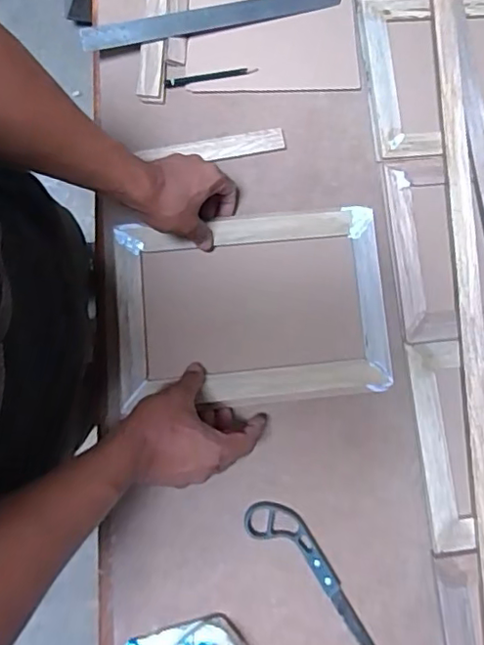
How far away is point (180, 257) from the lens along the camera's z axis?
64.6 cm

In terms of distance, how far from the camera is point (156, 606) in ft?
2.193

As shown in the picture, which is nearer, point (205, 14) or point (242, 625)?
point (205, 14)

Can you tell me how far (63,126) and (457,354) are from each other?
48.1cm

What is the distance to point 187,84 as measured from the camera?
63.0 cm

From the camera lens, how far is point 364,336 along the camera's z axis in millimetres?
657

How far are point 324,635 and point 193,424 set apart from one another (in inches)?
10.98

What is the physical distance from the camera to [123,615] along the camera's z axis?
66.8cm

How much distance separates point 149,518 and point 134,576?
0.054 metres

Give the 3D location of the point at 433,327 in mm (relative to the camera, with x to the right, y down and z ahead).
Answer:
(215, -3, 649)

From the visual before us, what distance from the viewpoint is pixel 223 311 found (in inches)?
25.89

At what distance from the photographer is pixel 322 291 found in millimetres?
656

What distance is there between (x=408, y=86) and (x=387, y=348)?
1.023ft

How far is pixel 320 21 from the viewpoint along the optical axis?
63.8 centimetres

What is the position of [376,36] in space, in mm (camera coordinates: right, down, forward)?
(168, -353, 625)

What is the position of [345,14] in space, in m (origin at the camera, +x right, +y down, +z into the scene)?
(0.133, -0.391, 0.636)

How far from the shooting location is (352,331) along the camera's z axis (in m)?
0.656

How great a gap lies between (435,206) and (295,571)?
41.8 cm

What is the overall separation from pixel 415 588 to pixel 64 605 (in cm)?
101.3
